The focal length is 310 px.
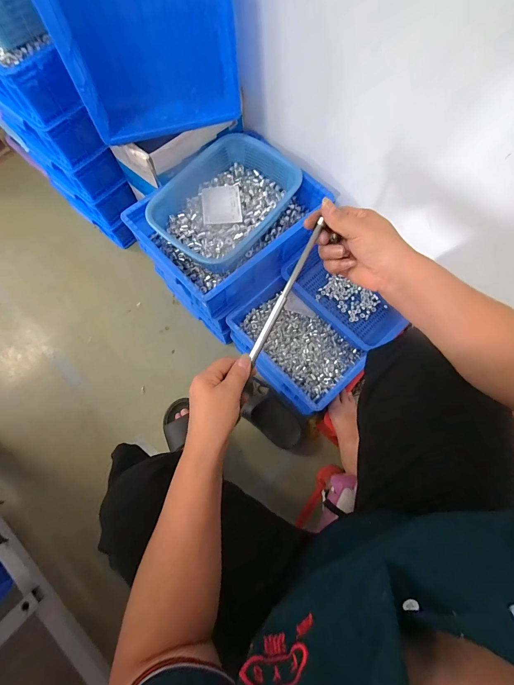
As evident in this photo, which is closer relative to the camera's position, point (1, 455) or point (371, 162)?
point (371, 162)

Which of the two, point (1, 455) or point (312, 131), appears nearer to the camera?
point (312, 131)

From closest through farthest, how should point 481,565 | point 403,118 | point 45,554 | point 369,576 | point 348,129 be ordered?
point 481,565 → point 369,576 → point 403,118 → point 348,129 → point 45,554

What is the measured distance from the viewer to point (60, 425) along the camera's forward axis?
2.744 feet

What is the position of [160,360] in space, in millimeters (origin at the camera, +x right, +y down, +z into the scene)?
(-288, 53, 919)

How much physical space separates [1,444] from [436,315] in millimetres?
1039

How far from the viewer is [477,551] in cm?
22.6

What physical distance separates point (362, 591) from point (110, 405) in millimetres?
797

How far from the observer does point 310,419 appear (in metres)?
0.843

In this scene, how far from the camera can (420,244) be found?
682 mm

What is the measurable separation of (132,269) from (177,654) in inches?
37.89

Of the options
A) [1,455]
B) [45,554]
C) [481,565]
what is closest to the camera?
[481,565]

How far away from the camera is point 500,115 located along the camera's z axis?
0.462 meters

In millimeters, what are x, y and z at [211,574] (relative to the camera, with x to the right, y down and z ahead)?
(-47, 240, 320)

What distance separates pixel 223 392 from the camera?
1.125 ft

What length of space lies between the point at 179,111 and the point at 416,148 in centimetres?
51.1

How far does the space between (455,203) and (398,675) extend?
0.676m

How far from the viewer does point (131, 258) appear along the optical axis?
1.021m

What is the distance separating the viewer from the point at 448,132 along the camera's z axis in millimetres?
524

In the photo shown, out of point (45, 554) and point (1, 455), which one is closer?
point (45, 554)

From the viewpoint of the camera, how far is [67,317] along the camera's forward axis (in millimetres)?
972

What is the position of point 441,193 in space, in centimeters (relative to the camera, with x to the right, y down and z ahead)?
(35.3, -28.4, 58.9)

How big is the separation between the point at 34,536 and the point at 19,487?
0.123 meters
